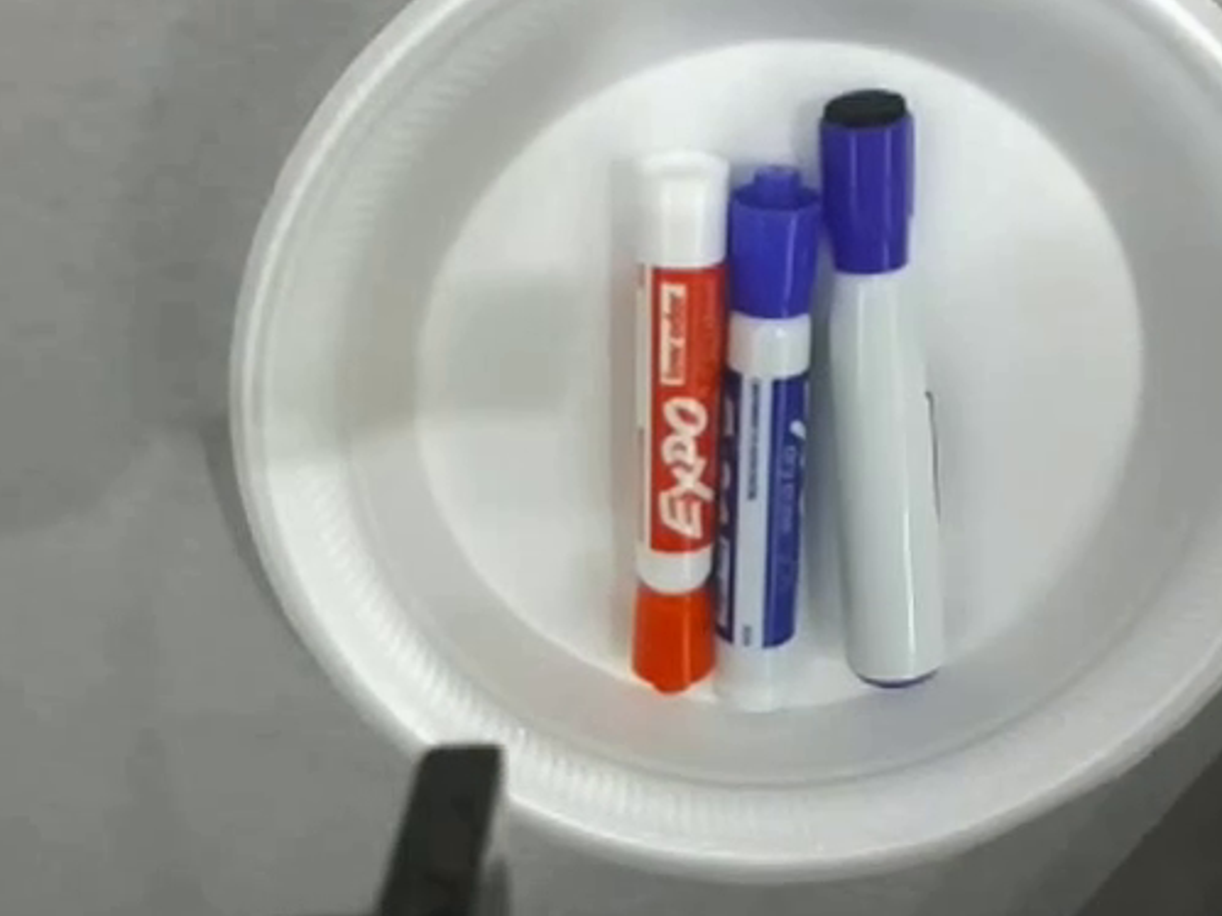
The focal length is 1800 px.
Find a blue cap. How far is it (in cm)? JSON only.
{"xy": [873, 111], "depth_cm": 34.2}
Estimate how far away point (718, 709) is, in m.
0.42
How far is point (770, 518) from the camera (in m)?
0.38
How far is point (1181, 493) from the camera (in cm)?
38.4
